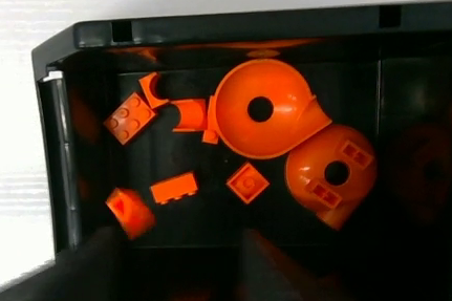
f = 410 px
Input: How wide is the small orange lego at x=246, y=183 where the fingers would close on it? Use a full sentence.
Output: A grasp on the small orange lego at x=246, y=183 requires a jaw opening of about 16 mm.
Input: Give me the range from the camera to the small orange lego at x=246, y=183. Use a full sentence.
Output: The depth of the small orange lego at x=246, y=183 is 218 mm.
